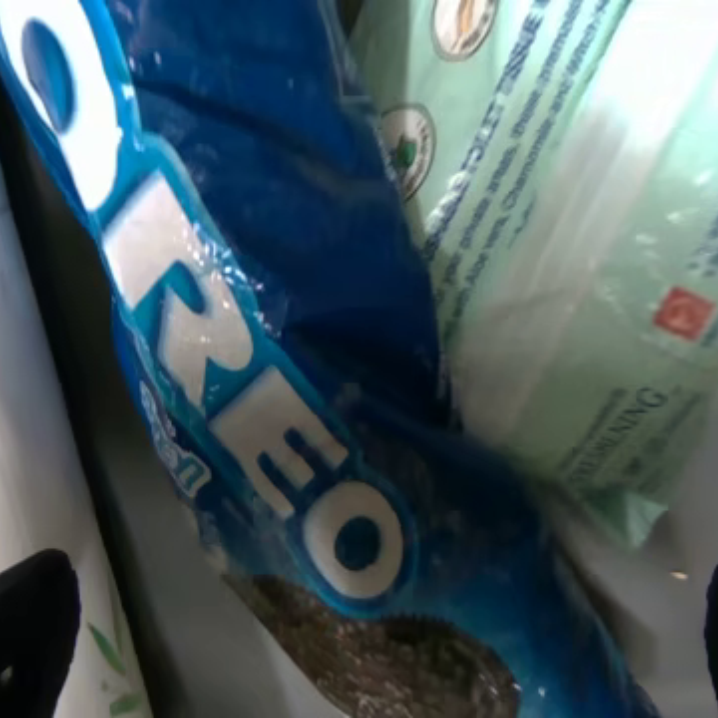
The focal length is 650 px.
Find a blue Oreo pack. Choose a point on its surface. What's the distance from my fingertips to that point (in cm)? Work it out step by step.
Where the fingertips would meet: pixel (376, 591), depth ≈ 9.5 cm
Blue Oreo pack: pixel (192, 100), depth ≈ 6.7 cm
Forward = object depth - fingertip depth = 6.7 - 9.5 = -2.8 cm
Right of the fingertips ≈ -1.9 cm
Down from the fingertips ≈ -6.1 cm
Straight-line distance = √(forward² + right² + down²) = √((-2.8)² + (-1.9)² + (-6.1)²) = 7.0 cm
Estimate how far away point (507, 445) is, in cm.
8.7
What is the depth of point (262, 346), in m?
0.07
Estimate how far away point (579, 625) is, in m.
0.10
